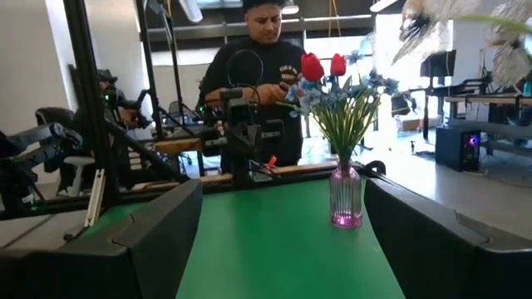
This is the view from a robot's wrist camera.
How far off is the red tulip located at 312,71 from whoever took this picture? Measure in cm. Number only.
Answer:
45.5
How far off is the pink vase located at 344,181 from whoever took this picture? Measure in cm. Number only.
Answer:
50.6
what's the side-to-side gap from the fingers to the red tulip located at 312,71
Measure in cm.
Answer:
right 6.9
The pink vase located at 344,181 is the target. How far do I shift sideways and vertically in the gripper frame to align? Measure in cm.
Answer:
right 13.7, down 18.3
